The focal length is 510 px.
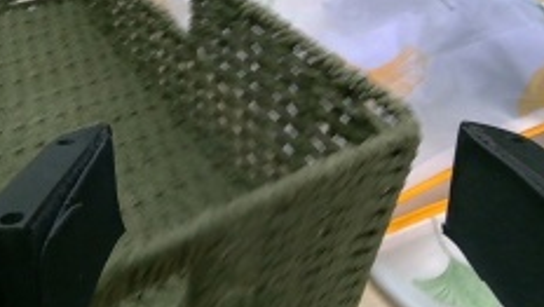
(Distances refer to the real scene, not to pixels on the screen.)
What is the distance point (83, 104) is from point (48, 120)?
0.026 meters

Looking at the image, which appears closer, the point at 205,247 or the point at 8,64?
the point at 205,247

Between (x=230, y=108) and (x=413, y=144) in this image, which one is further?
(x=230, y=108)

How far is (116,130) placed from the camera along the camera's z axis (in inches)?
12.50

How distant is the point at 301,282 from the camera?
0.621 ft

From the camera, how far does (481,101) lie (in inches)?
14.18

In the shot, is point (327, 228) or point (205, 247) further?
point (327, 228)

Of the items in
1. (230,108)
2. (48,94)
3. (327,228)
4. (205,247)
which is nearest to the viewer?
(205,247)

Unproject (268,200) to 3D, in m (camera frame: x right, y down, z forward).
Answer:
(-0.001, 0.013, 0.141)

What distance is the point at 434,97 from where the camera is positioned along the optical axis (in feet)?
1.178

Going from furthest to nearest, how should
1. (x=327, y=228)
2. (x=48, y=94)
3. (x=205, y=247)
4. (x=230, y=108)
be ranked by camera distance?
(x=48, y=94), (x=230, y=108), (x=327, y=228), (x=205, y=247)

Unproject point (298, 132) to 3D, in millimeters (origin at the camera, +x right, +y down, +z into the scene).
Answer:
(11, -9, 222)

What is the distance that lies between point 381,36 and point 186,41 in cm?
16.2

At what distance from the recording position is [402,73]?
36.5 cm

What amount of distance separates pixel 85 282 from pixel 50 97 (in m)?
0.288

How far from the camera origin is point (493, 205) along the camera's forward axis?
89 mm

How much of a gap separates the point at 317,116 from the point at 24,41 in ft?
0.932

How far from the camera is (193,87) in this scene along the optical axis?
0.295 m

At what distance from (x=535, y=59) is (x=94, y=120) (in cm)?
30.6

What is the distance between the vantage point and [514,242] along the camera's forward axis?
0.085m

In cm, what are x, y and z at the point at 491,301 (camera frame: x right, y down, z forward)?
(11.0, 7.4, 26.9)

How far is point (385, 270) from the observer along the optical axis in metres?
0.271

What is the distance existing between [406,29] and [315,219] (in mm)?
258
